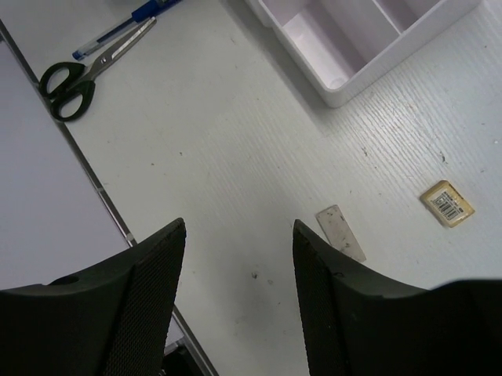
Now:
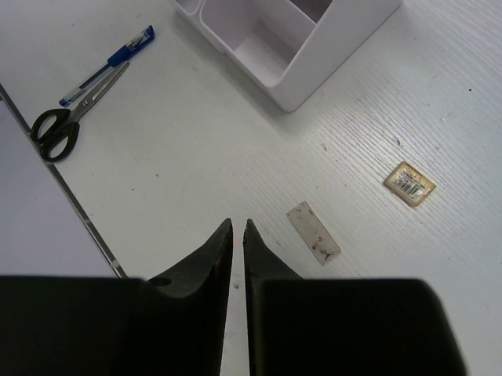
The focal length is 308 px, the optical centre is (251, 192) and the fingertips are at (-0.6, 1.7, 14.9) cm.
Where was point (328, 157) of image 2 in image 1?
[367, 163]
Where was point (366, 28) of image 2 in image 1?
[438, 30]
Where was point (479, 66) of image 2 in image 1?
out of view
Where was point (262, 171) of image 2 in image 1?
[295, 167]
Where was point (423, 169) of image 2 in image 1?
[464, 191]
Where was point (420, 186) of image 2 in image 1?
[459, 209]
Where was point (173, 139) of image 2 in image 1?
[202, 116]
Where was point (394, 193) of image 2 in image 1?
[429, 211]
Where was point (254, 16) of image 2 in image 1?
out of view
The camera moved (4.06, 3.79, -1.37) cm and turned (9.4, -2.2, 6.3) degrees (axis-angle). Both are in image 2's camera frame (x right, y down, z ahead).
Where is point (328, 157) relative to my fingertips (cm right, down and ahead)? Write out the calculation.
In image 1: (367, 163)
Lens distortion: small
With the camera's turn undone = (367, 163) rotated by (-9.4, 2.2, -6.3) degrees = (379, 200)
Disparity in x = 379 − 328 = 51 px
Pixels from centre = 379 − 251 = 128 px
Depth = (focal length × move right − pixels from centre × move ahead) / disparity = (308 × 4.06 − 128 × (-1.37)) / 51 = (1250.48 − (-175.36)) / 51 = 1425.84 / 51 = 28.0 cm
Right of the camera = (x − centre x) × depth / focal length = (328 − 251) × 28.0 / 308 = 7.0 cm
Down from the camera = (y − centre y) × depth / focal length = (157 − 192) × 28.0 / 308 = -3.2 cm
Offset = (right, down, depth) − fingertips = (7.0, -3.2, 28.0) − (-0.6, 1.7, 14.9) = (7.6, -4.9, 13.1) cm
Between the fingers? no
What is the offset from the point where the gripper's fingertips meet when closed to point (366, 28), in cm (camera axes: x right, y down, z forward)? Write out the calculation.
In image 1: (438, 30)
Lens distortion: small
With the camera's turn undone = (438, 30) rotated by (-9.4, 2.2, -6.3) degrees = (425, 68)
Disparity in x = 425 − 366 = 59 px
Pixels from centre = 425 − 251 = 174 px
Depth = (focal length × move right − pixels from centre × move ahead) / disparity = (308 × 4.06 − 174 × (-1.37)) / 59 = (1250.48 − (-238.38)) / 59 = 1488.86 / 59 = 25.2 cm
Right of the camera ≈ 9.6 cm
Down from the camera ≈ -13.6 cm
Offset = (right, down, depth) − fingertips = (9.6, -13.6, 25.2) − (-0.6, 1.7, 14.9) = (10.2, -15.3, 10.3) cm
Between the fingers? no
